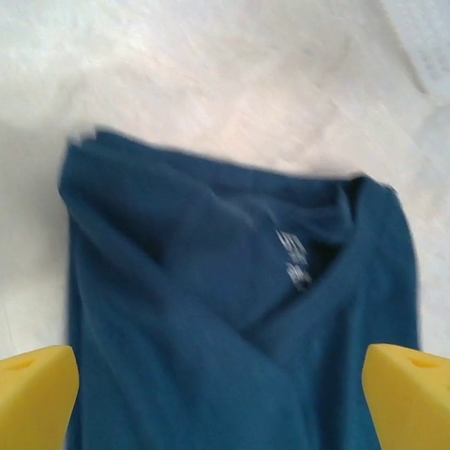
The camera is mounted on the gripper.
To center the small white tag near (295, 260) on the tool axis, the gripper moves 4.8cm to the right and 4.7cm down.
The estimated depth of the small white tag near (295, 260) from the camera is 22.8cm.
